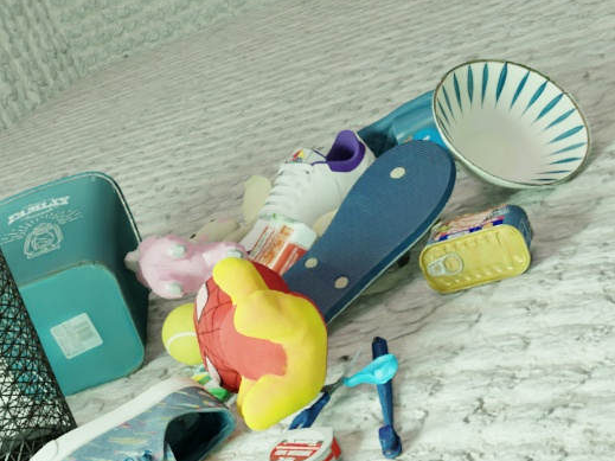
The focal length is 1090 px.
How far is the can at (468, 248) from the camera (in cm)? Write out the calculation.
Opposite edges: (419, 265), (532, 233)
True span across the view ≈ 11.1 cm
Span in the image = √((532 - 419)² + (265 - 233)²) = 117 px
Distance from the camera = focal length · true span / span in the image = 1090 · 11.1 / 117 = 103.4 cm
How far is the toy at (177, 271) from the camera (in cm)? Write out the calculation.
Opposite edges: (125, 258), (243, 257)
True span across the view ≈ 12.9 cm
Span in the image = √((243 - 125)² + (258 - 257)²) = 118 px
Distance from the camera = focal length · true span / span in the image = 1090 · 12.9 / 118 = 119.2 cm
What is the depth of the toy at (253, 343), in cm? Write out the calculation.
Opposite edges: (252, 261), (253, 429)
True span across the view ≈ 15.4 cm
Span in the image = √((253 - 252)² + (429 - 261)²) = 168 px
Distance from the camera = focal length · true span / span in the image = 1090 · 15.4 / 168 = 99.9 cm
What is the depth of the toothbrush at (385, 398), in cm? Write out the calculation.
Opposite edges: (375, 337), (393, 458)
True span across the view ≈ 10.3 cm
Span in the image = √((393 - 375)² + (458 - 337)²) = 122 px
Distance from the camera = focal length · true span / span in the image = 1090 · 10.3 / 122 = 92.0 cm
